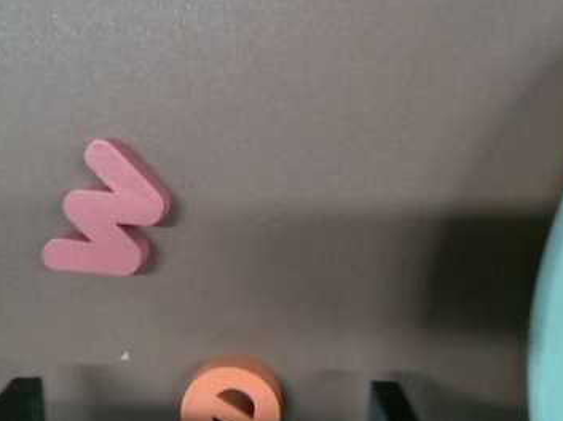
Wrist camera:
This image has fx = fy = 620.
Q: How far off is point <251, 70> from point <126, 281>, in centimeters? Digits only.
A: 6.4
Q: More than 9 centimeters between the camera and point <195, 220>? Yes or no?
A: Yes
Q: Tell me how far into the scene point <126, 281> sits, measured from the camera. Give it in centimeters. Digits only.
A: 16.2
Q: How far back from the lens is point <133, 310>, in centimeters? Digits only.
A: 16.3
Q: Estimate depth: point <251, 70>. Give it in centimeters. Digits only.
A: 15.3
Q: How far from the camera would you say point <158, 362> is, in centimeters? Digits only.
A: 16.4
